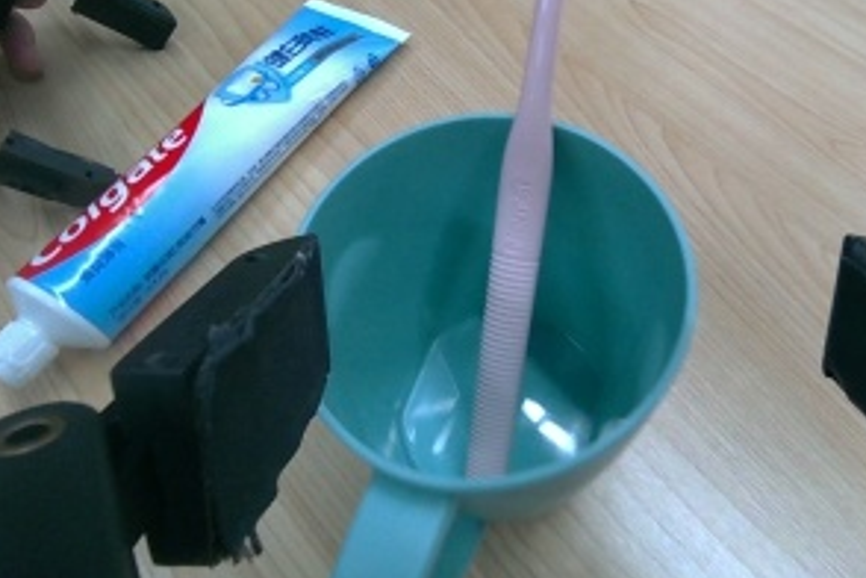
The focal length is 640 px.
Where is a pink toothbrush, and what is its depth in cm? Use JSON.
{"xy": [522, 202], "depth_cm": 15.9}
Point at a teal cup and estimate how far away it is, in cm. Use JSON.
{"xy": [402, 216], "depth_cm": 17.7}
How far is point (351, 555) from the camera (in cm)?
11.8
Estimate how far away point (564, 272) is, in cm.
20.3
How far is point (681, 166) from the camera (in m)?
0.276
